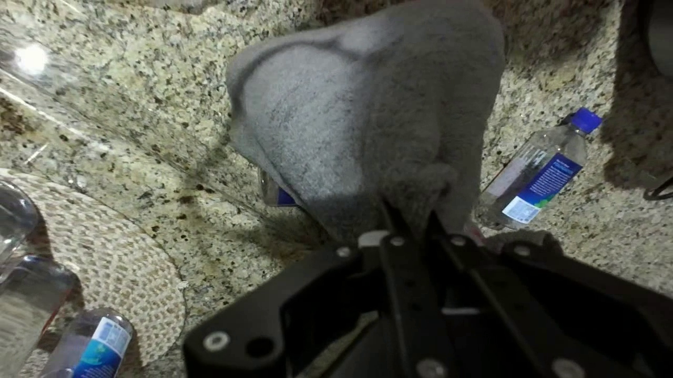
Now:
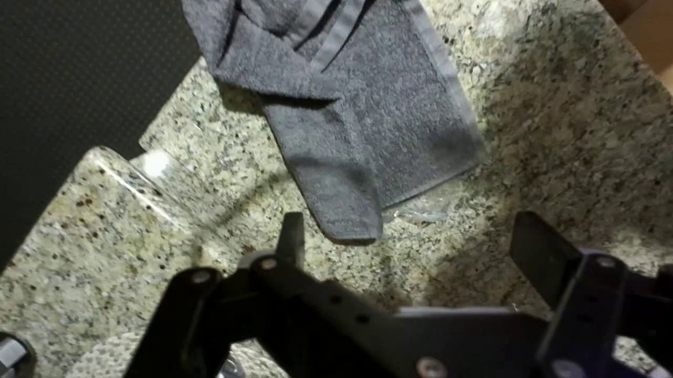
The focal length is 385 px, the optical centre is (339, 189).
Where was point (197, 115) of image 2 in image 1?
out of view
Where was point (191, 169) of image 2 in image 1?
out of view
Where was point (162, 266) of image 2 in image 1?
out of view
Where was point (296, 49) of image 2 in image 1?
out of view
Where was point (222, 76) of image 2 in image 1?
out of view
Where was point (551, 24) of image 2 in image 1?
out of view
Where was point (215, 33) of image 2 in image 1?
out of view
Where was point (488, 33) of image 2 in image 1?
out of view
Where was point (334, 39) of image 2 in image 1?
out of view
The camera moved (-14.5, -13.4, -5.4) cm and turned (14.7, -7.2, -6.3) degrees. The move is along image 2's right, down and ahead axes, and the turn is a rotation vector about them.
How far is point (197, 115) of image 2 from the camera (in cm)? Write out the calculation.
Same point in image 1: out of view, so can't triangulate
Estimated depth ≈ 49.2 cm
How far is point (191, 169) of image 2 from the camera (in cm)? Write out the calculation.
Same point in image 1: out of view, so can't triangulate
Estimated depth ≈ 51.8 cm
